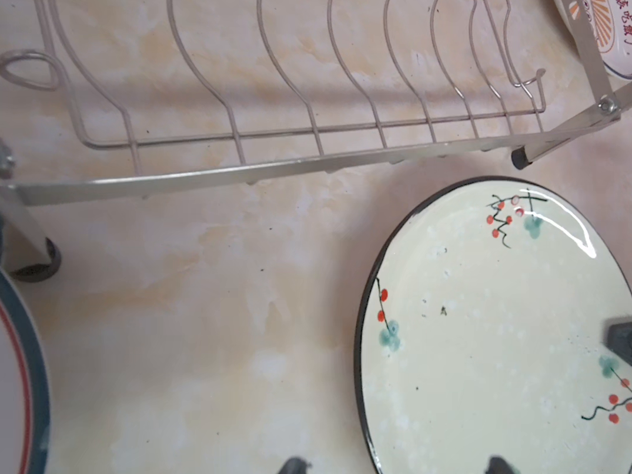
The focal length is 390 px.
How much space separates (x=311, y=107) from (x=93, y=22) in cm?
10.1

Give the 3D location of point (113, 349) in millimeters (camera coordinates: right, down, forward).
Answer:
(-78, 42, 173)

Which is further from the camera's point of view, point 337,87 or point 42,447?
point 337,87

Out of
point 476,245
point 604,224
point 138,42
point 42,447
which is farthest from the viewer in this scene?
point 604,224

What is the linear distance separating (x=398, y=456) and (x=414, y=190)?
0.483 ft

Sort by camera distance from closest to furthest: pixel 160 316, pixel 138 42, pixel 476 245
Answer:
pixel 160 316
pixel 138 42
pixel 476 245

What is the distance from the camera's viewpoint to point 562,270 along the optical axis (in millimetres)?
251

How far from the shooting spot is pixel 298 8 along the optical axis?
9.66 inches

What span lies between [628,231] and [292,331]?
36.8 centimetres

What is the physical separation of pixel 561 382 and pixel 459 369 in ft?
0.274

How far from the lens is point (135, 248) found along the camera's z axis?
0.185 m

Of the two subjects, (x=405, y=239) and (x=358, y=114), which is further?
(x=358, y=114)

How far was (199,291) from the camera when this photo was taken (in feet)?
0.624

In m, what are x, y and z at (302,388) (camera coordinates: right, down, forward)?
(-0.005, 0.070, 0.197)

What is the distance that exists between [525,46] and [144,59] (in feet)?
1.038

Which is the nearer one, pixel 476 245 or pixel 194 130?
pixel 194 130

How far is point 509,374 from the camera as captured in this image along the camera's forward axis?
0.234 meters

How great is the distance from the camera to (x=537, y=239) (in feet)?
0.814

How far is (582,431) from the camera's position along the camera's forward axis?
0.231m

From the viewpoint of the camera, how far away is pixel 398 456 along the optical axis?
194 millimetres

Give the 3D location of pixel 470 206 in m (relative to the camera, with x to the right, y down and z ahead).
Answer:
(0.095, -0.018, 0.231)

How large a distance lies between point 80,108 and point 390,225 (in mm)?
155

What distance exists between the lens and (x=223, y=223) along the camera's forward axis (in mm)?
201
